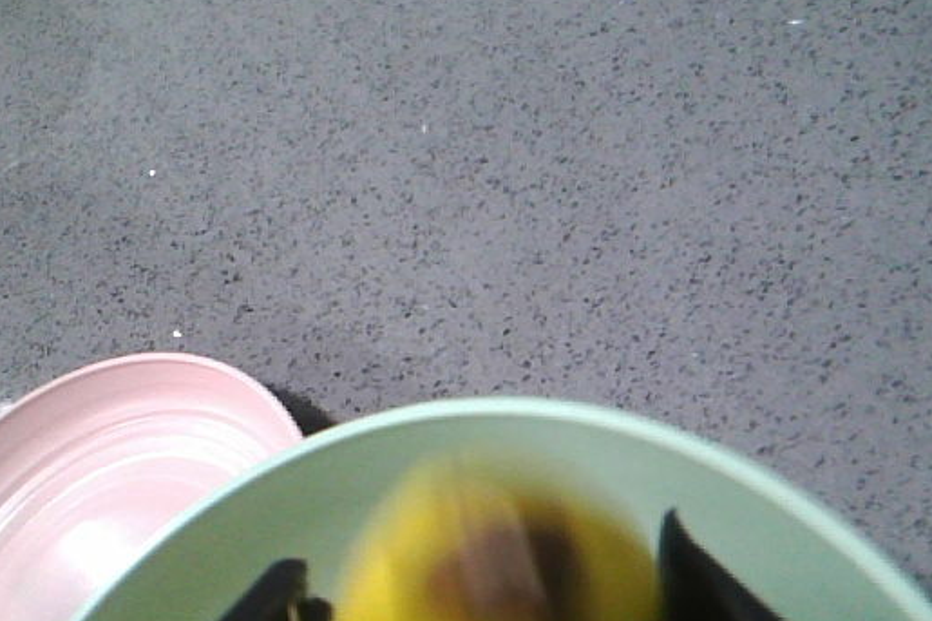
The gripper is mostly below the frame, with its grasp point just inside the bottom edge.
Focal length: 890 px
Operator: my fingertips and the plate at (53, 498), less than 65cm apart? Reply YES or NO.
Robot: YES
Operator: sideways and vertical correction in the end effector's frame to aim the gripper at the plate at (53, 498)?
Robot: 16.0cm to the left, then 9.1cm down
